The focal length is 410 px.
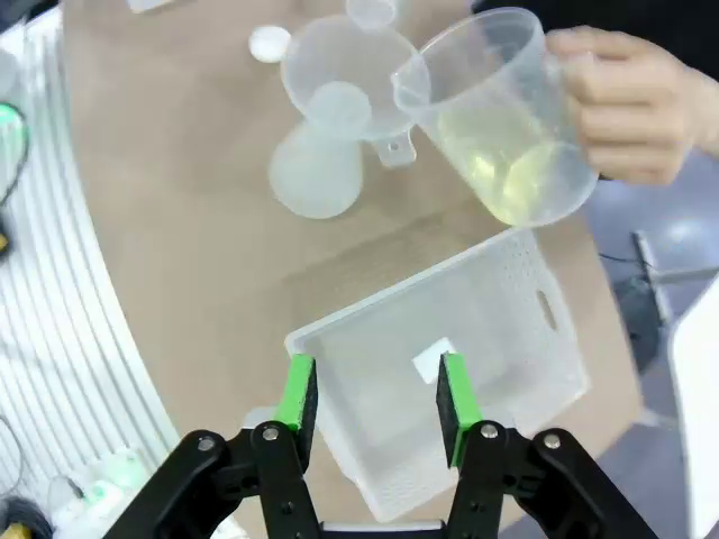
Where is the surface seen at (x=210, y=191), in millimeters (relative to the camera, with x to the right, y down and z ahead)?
(-168, -95, 427)

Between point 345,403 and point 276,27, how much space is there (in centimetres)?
47.2

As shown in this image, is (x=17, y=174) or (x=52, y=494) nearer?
(x=52, y=494)

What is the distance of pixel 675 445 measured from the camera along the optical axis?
155.5 cm

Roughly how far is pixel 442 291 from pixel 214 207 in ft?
0.92

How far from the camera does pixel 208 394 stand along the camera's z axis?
15.99 inches

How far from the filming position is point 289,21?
0.46m

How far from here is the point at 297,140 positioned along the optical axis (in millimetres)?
446

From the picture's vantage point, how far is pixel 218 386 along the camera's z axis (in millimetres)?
410

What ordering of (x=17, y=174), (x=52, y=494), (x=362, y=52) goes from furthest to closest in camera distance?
(x=17, y=174) → (x=52, y=494) → (x=362, y=52)

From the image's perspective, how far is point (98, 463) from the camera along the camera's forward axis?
473 mm

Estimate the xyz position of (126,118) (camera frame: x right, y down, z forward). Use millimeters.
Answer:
(-283, -190, 408)

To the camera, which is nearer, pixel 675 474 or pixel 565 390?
pixel 565 390

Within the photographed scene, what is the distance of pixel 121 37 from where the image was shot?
40.9 centimetres

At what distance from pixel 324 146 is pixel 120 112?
258mm

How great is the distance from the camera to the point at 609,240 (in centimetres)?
152.2

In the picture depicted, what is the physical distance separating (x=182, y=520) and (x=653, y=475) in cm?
227.5

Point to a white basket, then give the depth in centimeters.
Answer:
(539, 304), 46.3 centimeters
